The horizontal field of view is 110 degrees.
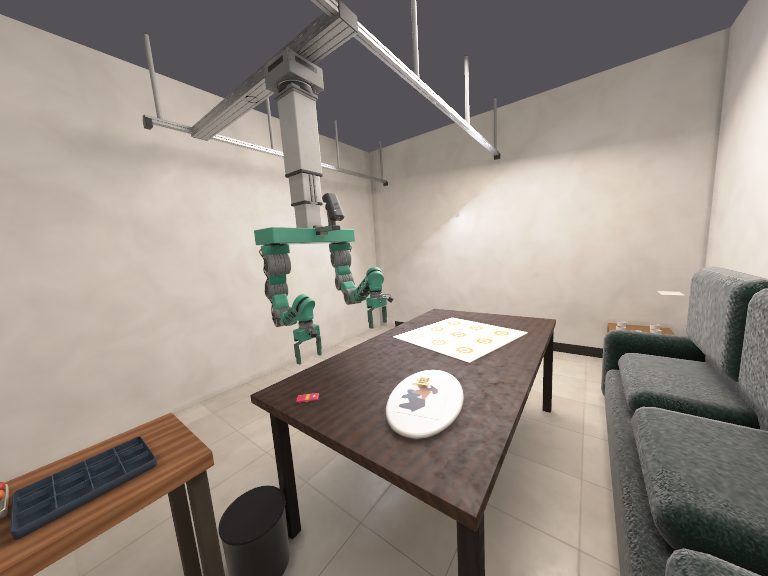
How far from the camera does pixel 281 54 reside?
1369 mm

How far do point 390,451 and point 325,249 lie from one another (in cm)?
331.9

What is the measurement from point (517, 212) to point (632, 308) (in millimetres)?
1583

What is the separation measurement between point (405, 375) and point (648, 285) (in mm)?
2967

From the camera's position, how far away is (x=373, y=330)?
4.684m

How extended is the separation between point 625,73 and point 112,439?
4519 mm

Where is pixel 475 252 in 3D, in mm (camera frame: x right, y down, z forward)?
(1265, -491, 3738)

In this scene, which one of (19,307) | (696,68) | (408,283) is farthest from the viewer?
(408,283)

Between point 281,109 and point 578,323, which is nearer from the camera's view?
point 281,109

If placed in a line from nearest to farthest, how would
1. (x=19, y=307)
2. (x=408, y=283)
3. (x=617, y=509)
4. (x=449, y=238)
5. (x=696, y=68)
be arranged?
1. (x=617, y=509)
2. (x=19, y=307)
3. (x=696, y=68)
4. (x=449, y=238)
5. (x=408, y=283)

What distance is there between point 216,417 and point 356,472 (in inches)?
58.45

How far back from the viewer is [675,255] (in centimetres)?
260.1

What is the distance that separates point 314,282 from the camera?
3.740m

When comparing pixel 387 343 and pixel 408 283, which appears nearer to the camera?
pixel 387 343

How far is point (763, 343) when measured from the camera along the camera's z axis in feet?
3.375

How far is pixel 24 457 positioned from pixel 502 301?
4.515 metres

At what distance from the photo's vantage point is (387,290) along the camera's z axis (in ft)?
15.607

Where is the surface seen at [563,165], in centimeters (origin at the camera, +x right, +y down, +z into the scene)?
(199.9, -136.4, 301.1)

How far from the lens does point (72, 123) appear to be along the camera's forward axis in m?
1.957

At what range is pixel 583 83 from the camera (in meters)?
2.809

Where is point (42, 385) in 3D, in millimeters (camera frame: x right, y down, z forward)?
(-2387, 681, 1890)

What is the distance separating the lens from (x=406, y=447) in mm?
865

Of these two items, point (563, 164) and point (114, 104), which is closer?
point (114, 104)
